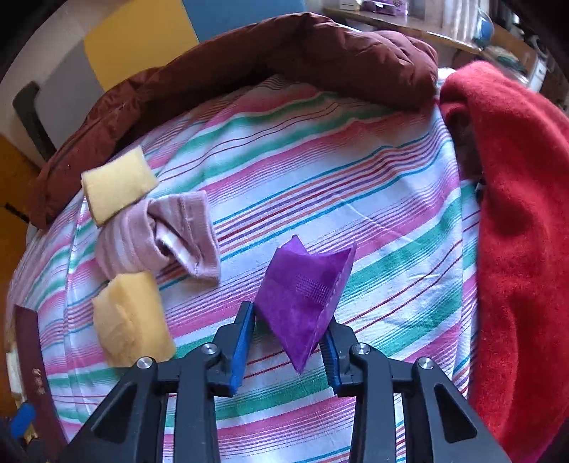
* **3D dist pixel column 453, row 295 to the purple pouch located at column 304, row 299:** 9.1 cm
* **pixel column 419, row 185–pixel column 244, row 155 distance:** 15.0 cm
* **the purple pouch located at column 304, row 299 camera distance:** 9.8 cm
